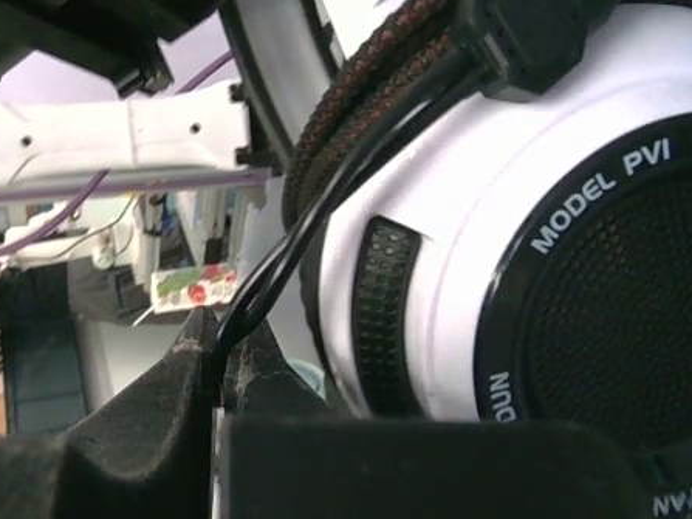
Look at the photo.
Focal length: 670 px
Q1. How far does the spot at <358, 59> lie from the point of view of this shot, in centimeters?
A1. 11.2 centimeters.

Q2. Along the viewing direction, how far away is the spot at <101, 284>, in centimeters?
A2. 202.5 centimeters.

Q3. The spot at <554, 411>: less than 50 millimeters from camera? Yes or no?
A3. No.

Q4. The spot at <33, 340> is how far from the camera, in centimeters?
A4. 253.2 centimeters.

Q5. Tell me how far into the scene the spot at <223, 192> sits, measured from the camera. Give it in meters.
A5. 1.058 meters.

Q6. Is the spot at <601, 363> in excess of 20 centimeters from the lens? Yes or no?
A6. No.

